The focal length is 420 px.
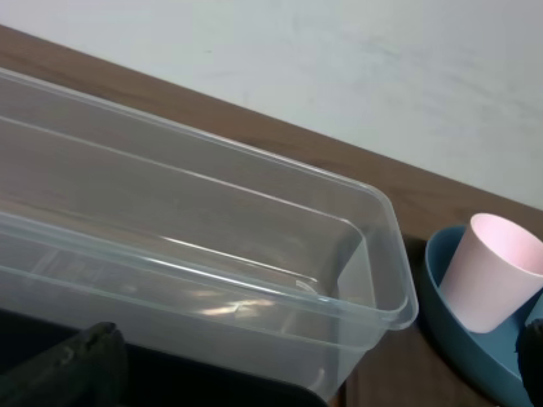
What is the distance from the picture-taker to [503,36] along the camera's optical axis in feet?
1.67

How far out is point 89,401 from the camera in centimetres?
8.8

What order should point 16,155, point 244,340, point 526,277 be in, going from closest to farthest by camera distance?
1. point 244,340
2. point 526,277
3. point 16,155

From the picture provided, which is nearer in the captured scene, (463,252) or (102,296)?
(102,296)

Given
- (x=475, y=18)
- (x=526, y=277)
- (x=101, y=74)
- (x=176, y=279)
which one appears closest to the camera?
(x=176, y=279)

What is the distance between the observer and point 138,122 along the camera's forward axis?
0.30 metres

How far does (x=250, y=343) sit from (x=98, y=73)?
1.529ft

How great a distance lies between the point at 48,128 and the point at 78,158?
0.088 ft

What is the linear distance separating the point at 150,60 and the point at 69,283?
1.496 ft

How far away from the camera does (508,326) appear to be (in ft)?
1.20

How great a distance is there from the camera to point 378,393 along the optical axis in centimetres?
27.7

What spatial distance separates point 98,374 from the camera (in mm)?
90

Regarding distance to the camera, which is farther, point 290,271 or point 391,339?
point 290,271

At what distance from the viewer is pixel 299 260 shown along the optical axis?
1.123 ft

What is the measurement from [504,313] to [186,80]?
1.608 ft

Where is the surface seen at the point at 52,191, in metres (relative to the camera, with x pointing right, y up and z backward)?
(-0.162, 0.009, -0.332)

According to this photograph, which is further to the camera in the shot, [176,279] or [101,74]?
[101,74]

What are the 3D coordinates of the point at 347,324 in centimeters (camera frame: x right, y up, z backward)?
(3.8, -6.0, -20.5)

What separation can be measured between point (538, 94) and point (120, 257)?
584 millimetres

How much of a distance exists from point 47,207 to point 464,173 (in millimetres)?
545

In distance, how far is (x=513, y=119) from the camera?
0.56 m

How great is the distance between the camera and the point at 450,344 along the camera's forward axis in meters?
0.31

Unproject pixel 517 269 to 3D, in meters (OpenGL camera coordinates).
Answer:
(0.182, -0.049, -0.291)
